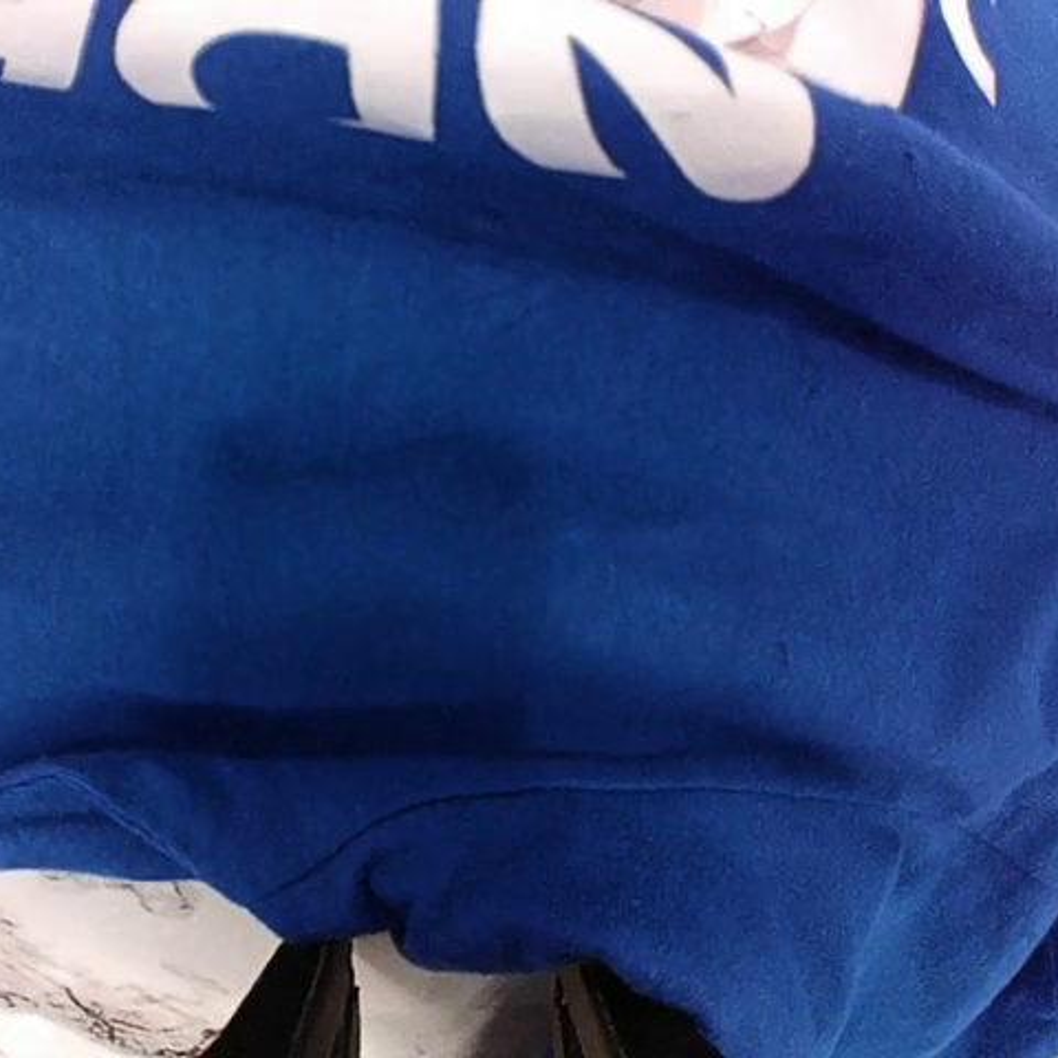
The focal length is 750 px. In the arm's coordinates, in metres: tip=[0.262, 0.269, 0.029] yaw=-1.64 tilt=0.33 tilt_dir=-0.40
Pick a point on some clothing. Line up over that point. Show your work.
Clothing: at (512, 490)
Where the gripper would land: (452, 913)
Offset right in the picture: about 0.008 m
Offset up in the picture: about 0.057 m
Picture right, in the arm's axes = (cos(yaw), sin(yaw)) = (cos(-1.64), sin(-1.64)) = (-0.069, -0.998)
Picture up, in the arm's axes = (-sin(yaw), cos(yaw)) = (0.998, -0.069)
Move = offset right * picture right + offset up * picture up = 0.008 * (-0.069, -0.998) + 0.057 * (0.998, -0.069) = (0.056, -0.012) m
New position = tip + move = (0.262, 0.269) + (0.056, -0.012) = (0.318, 0.257) m
Distance to move = sqrt(0.056^2 + (-0.012)^2) = 0.057 m
Already lined up (within 0.02 m)? 0.057 >= 0.02, so no
